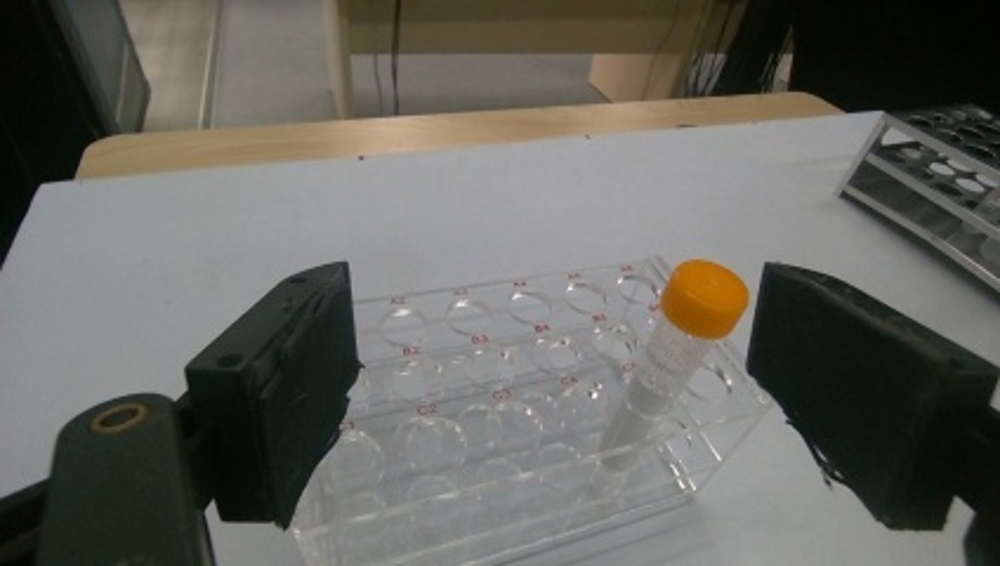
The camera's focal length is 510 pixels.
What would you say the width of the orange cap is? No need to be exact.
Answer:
The real width of the orange cap is roughly 2 cm.
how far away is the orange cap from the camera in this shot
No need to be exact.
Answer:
From where the picture was taken, the orange cap is about 13 cm away.
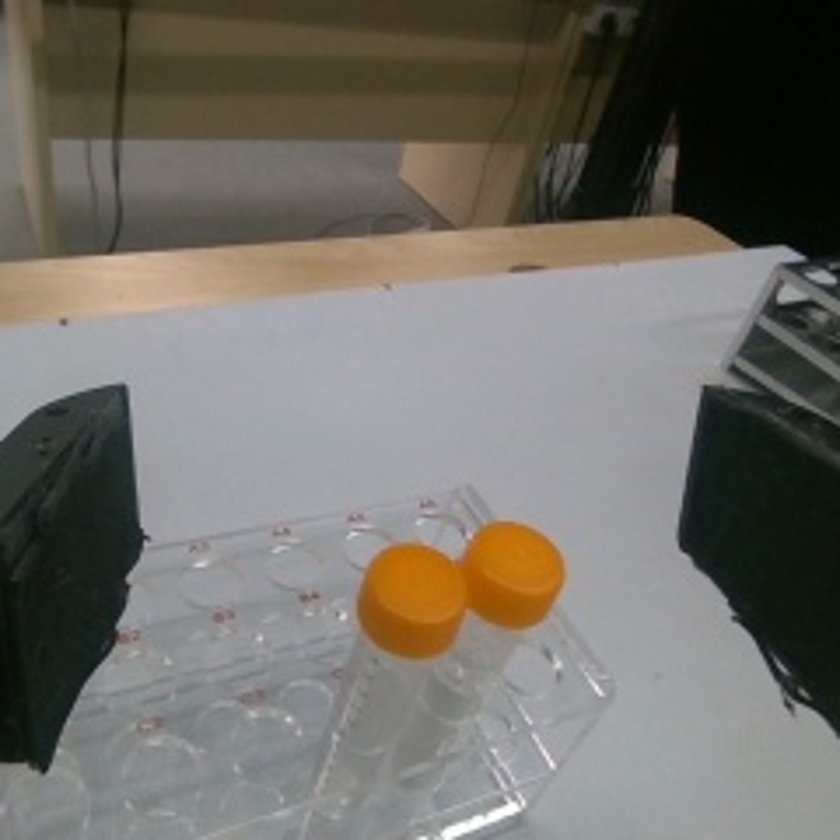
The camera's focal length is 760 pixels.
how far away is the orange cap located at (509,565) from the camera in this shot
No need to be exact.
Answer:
From where the picture was taken, the orange cap located at (509,565) is about 16 cm away.
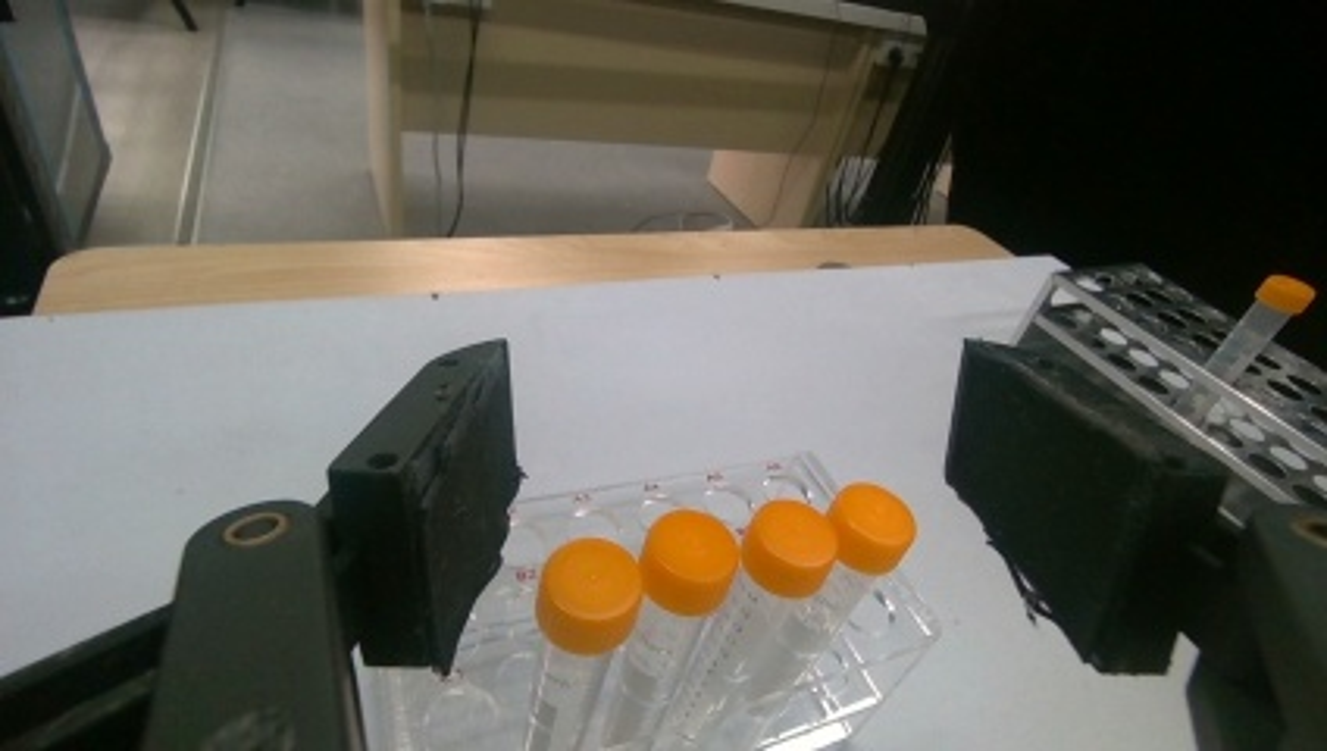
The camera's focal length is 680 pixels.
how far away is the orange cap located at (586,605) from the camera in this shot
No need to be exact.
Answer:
From where the picture was taken, the orange cap located at (586,605) is about 13 cm away.
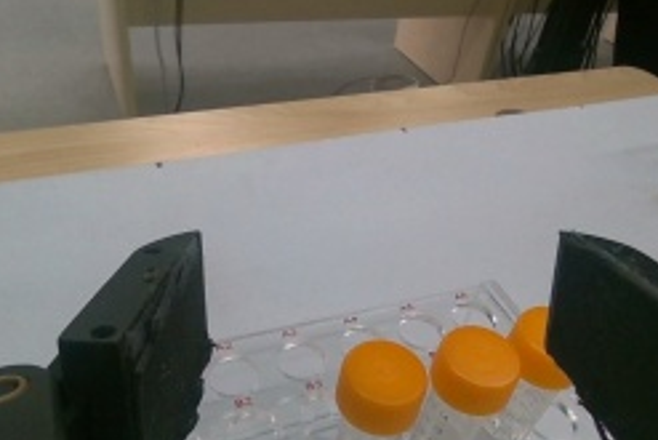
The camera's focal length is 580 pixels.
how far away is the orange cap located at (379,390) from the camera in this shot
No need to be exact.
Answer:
From where the picture was taken, the orange cap located at (379,390) is about 13 cm away.
